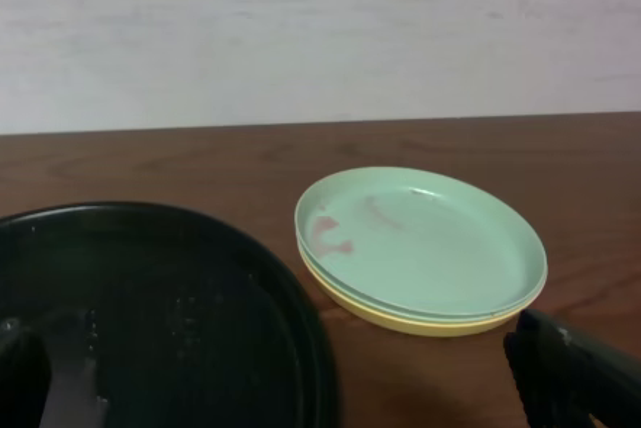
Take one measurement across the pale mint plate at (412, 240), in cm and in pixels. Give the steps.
Actual size: about 18.0 cm
Edge pixels: (296, 222), (545, 266)
Size in the image = sqrt((545 - 296)^2 + (266 - 222)^2) = 253 px
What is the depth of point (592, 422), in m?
0.07
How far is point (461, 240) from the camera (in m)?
0.38
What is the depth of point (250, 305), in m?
0.33
